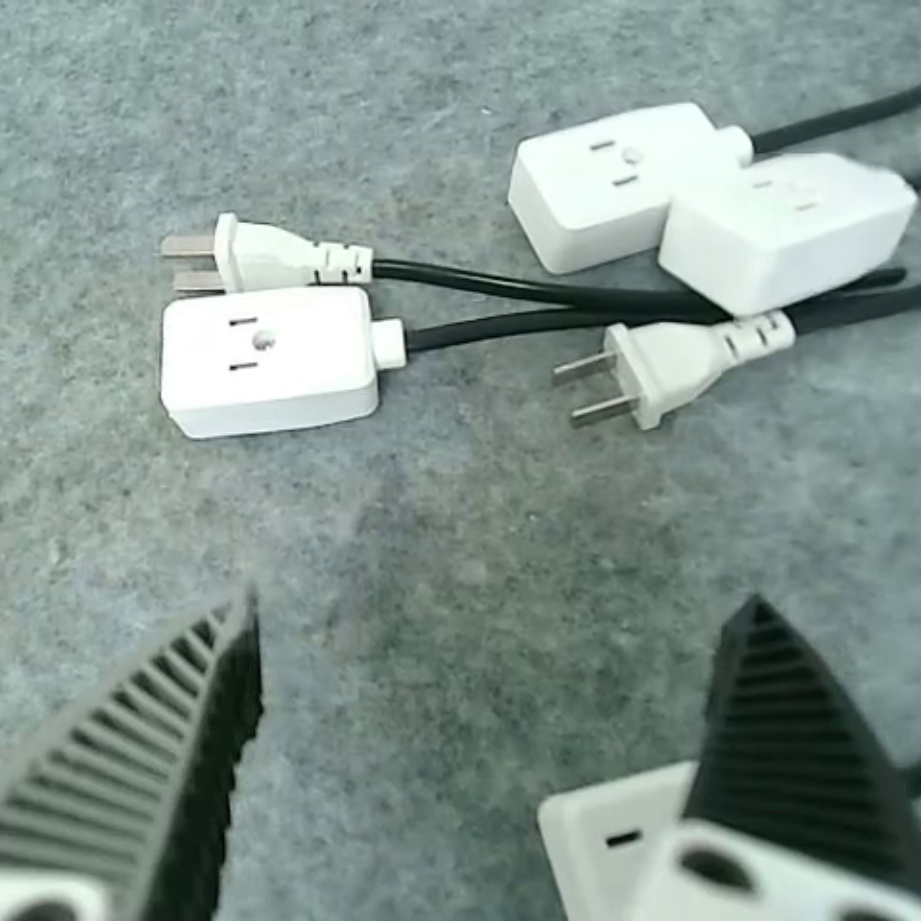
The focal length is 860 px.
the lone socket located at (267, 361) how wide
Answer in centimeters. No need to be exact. 3 cm.
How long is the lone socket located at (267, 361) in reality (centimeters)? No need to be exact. 6 cm.
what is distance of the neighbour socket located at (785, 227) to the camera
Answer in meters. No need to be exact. 0.18 m.
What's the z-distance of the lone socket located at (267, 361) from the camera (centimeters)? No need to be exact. 20 cm.
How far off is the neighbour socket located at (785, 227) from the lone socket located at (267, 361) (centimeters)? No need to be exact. 11 cm.
